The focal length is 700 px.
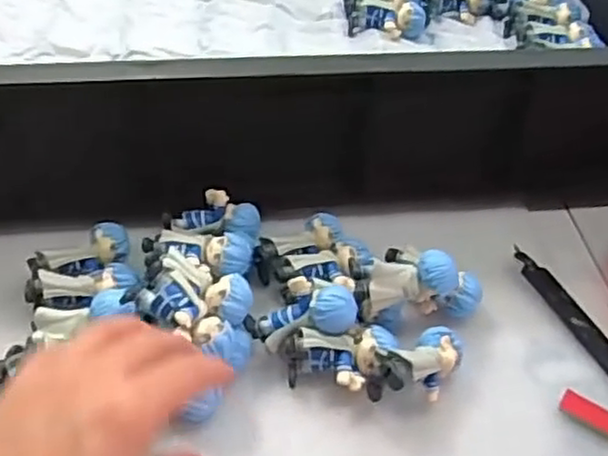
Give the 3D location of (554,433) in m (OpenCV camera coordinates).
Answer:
(0.137, 0.112, 0.378)

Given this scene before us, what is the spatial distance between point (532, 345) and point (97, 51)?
0.390 meters

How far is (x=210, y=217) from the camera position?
471 millimetres

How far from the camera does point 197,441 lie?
38.0cm

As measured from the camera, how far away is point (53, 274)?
42.7 centimetres

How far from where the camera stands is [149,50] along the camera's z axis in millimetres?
544

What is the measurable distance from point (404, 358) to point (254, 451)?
93mm

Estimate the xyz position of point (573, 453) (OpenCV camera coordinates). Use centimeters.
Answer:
(14.4, 12.0, 36.9)

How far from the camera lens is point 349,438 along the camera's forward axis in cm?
38.0

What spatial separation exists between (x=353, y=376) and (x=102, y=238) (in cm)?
18.6

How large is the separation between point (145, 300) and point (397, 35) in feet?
1.022

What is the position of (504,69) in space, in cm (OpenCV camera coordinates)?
(12.0, -9.5, 40.9)

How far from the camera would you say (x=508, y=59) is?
42.2cm

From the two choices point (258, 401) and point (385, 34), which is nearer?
point (258, 401)

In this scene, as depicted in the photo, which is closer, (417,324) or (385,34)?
(417,324)

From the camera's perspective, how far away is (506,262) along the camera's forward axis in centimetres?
45.3

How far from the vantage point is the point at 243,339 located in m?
0.403

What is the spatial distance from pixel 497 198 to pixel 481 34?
0.168 metres

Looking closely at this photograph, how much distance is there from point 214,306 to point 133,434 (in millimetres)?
148

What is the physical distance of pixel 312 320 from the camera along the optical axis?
0.396 meters
